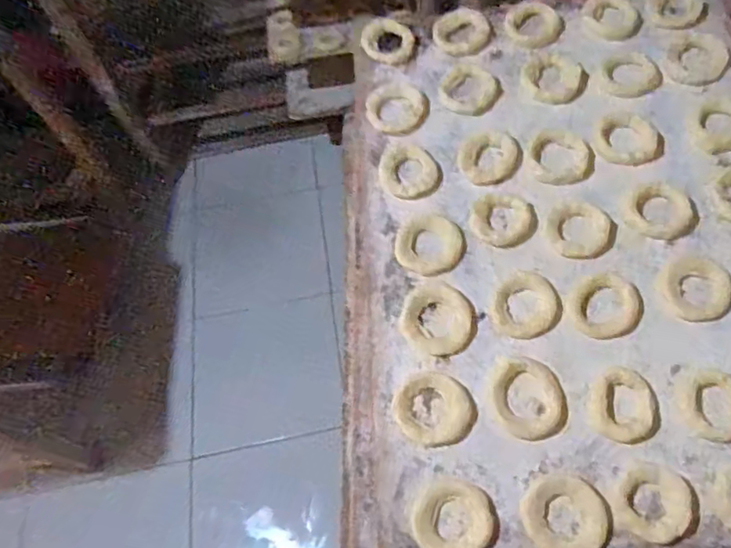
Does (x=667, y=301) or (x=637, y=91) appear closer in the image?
(x=667, y=301)

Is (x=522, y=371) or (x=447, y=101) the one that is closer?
(x=522, y=371)

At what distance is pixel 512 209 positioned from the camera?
0.551m

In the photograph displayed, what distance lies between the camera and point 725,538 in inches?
16.45

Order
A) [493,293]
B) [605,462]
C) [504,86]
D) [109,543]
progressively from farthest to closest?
1. [109,543]
2. [504,86]
3. [493,293]
4. [605,462]

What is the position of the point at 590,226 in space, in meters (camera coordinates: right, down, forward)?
(0.215, -0.045, 0.526)

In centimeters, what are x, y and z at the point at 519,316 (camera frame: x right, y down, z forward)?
(14.2, 3.9, 51.1)

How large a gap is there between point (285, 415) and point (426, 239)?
112.8 cm

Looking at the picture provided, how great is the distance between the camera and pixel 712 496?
42.8 centimetres

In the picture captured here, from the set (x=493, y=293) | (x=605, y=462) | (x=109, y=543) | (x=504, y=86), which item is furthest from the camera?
(x=109, y=543)

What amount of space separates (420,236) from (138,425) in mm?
1334

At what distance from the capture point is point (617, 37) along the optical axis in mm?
613

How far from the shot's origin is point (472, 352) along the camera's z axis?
511 mm

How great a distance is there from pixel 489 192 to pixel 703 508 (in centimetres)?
33.5

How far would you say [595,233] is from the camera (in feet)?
1.718

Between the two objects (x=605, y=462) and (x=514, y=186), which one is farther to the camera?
(x=514, y=186)

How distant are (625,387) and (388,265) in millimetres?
244

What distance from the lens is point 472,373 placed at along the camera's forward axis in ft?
1.654

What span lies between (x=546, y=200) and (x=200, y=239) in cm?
138.6

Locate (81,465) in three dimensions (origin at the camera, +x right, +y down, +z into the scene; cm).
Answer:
(-69.7, 47.5, 152.2)

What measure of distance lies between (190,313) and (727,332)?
1462 millimetres

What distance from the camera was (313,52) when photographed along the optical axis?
5.596ft

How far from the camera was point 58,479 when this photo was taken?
1514mm
